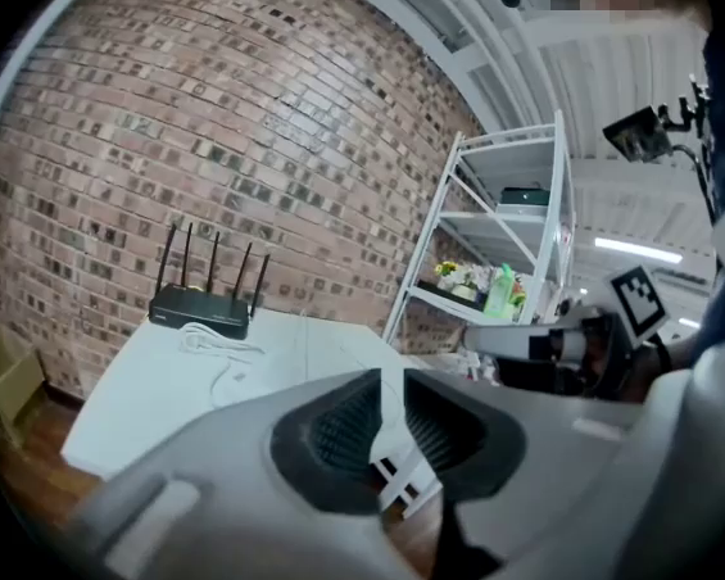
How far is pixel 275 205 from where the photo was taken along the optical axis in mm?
610

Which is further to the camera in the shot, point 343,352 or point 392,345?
point 392,345

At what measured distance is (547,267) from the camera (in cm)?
45.7

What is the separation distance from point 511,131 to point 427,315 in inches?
44.15

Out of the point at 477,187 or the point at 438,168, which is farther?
the point at 477,187

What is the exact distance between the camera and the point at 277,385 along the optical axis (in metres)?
0.360

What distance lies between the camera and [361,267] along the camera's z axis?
2.785 feet

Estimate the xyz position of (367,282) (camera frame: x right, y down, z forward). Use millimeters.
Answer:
(23, -32, 890)

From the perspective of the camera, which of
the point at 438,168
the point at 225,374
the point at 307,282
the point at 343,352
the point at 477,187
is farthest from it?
the point at 477,187

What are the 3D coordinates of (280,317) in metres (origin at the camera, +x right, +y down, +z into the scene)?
(-0.298, 0.102, 0.682)

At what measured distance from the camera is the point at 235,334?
0.435m

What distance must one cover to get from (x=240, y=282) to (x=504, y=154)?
1.319 meters

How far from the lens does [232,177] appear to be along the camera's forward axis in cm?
51.3

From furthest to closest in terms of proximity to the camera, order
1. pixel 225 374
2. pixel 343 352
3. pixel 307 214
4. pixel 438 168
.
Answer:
pixel 438 168
pixel 307 214
pixel 343 352
pixel 225 374

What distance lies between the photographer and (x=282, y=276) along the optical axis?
0.698 m

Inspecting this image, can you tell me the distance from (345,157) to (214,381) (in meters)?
0.803

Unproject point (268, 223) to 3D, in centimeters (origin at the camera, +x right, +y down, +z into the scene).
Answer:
(-32.8, -22.4, 61.9)

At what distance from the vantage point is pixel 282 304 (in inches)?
28.65

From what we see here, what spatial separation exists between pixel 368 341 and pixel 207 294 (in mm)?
581

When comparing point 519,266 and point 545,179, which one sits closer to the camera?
point 545,179

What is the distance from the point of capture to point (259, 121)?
48.0 centimetres

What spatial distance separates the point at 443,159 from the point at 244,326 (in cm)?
119.3

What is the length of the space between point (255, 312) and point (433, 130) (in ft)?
3.943
